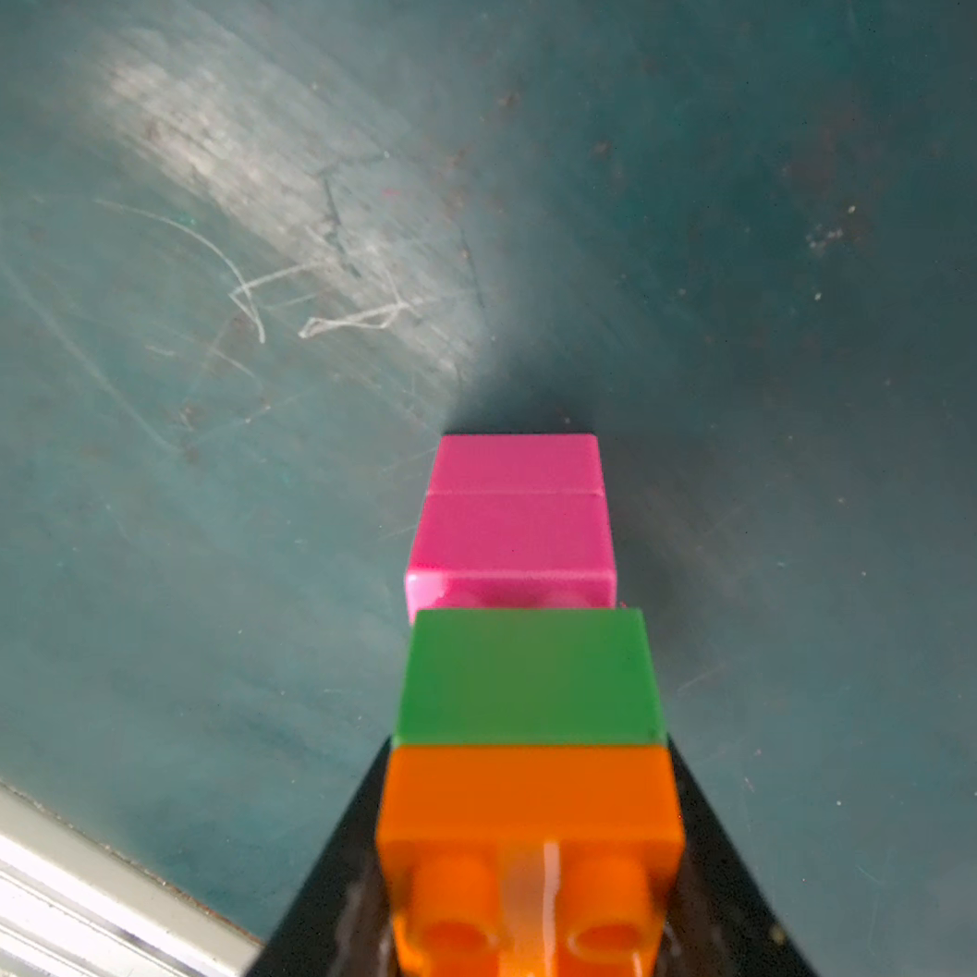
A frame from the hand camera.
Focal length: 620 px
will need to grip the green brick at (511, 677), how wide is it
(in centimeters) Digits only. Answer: 1.7
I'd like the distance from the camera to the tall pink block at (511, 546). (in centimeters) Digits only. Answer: 9.8
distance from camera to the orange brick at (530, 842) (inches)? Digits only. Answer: 2.6
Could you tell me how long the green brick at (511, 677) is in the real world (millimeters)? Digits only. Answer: 32
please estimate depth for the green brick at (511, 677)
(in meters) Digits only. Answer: 0.080
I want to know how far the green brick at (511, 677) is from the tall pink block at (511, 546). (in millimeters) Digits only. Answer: 21
